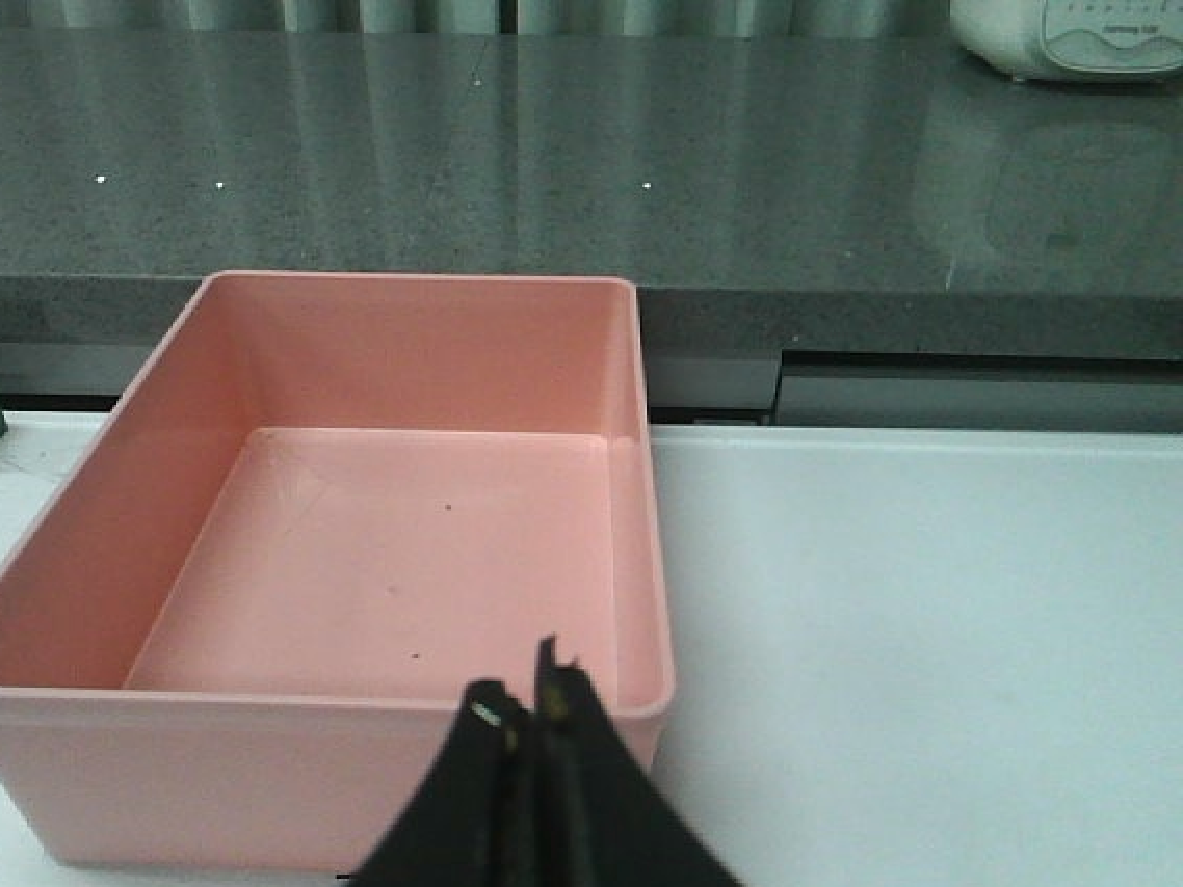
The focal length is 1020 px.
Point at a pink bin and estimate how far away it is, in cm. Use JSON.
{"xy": [321, 717], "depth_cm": 32.1}
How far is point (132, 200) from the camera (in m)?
0.697
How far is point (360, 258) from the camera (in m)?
0.620
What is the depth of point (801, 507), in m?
0.566
